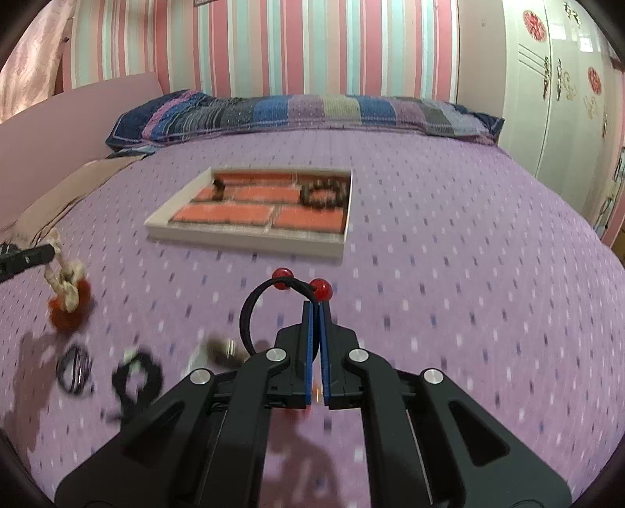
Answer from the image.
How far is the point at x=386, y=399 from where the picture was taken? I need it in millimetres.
57 millimetres
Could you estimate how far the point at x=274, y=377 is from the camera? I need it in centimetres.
7.2 centimetres
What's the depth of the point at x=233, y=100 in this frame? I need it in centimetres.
127.4 centimetres
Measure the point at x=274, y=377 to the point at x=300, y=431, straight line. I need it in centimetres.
12.4 centimetres
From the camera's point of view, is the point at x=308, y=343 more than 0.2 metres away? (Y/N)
N
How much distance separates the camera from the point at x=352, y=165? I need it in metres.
0.585 metres
